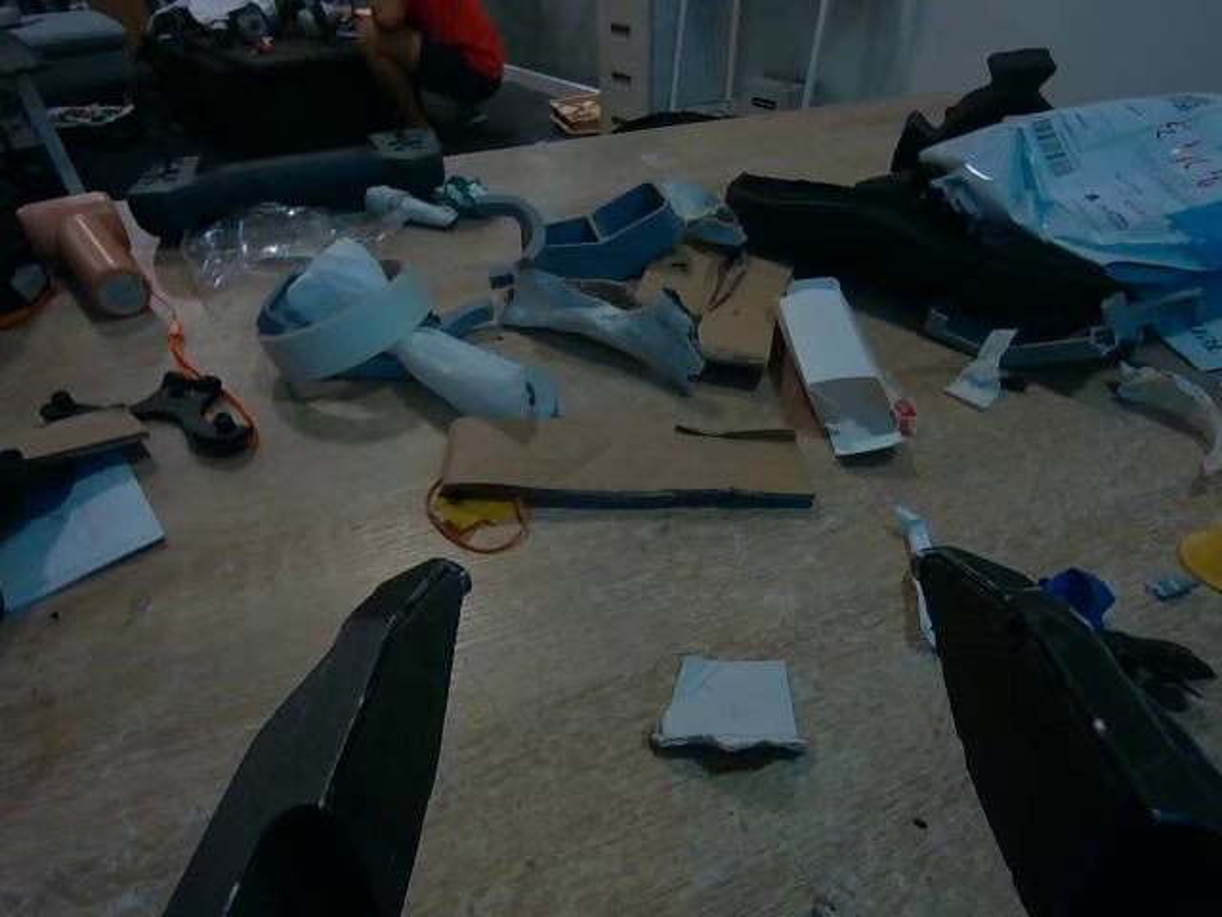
Input: At what distance from the camera does the cardboard strip at pixel <621, 465> appear (mm)? Just the number.
Output: 310
Input: Where in the image do you see the white carton, and how far from the camera (in mm)?
Output: <839, 365>, 337 mm
Input: I need the width of the small grey-white paper scrap at pixel <726, 705>. Measure in mm. Just the number.
Output: 37
